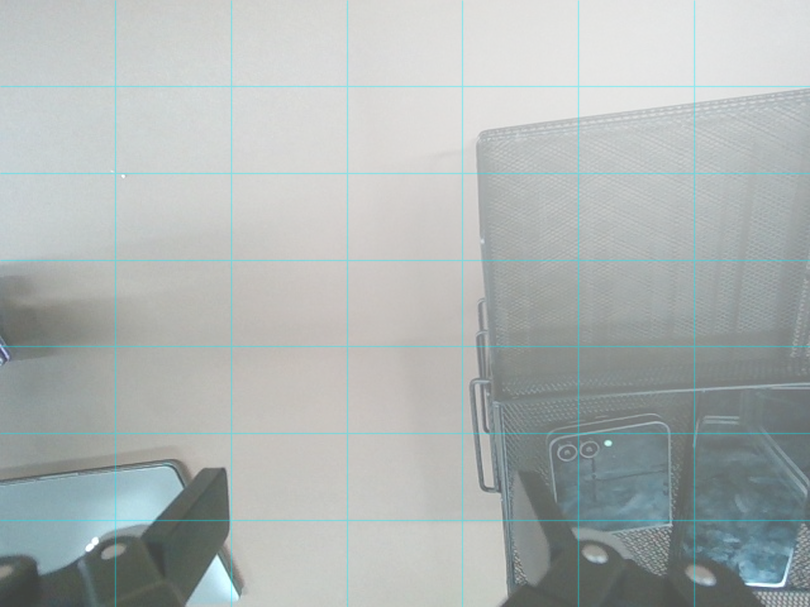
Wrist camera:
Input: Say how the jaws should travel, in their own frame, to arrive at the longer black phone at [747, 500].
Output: Right by 22.2cm, down by 7.6cm and forward by 12.7cm
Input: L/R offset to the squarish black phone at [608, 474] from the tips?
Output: Right by 13.6cm
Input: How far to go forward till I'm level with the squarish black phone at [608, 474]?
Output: 13.1cm
